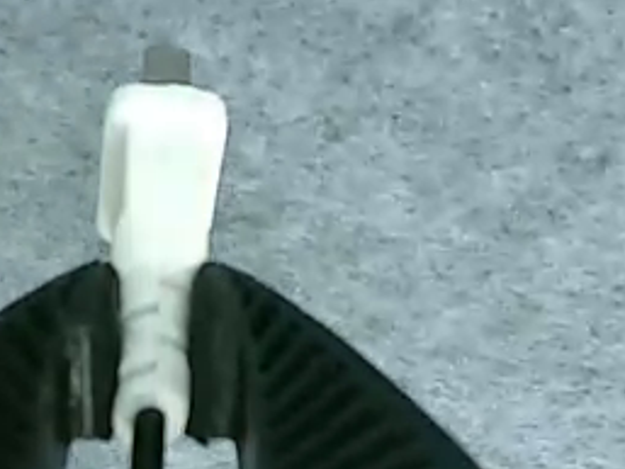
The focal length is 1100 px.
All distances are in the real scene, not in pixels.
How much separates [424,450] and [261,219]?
0.347 ft

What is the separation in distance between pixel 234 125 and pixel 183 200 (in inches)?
2.21

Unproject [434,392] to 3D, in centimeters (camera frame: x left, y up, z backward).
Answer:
(-2.5, -3.2, -23.3)

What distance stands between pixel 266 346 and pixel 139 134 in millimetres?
32

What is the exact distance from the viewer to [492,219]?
202mm

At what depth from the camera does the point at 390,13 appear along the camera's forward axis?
0.570 ft

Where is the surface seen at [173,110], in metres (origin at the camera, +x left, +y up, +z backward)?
(0.017, 0.015, -0.133)

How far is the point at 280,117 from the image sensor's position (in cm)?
18.7

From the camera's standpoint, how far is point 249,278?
131 millimetres

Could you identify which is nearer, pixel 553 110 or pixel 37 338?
pixel 37 338

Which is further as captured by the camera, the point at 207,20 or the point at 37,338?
the point at 207,20

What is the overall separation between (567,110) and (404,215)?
0.035 metres

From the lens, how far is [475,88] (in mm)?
183

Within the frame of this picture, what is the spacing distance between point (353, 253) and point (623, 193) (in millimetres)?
49

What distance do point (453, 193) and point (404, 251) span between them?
16 mm

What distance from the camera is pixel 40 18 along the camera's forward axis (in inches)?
6.88

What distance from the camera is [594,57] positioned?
0.179 meters

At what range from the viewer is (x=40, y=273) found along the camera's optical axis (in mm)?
213

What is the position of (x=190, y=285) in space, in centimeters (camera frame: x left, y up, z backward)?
(1.4, -0.6, -13.1)

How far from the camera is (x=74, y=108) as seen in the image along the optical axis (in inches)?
7.34
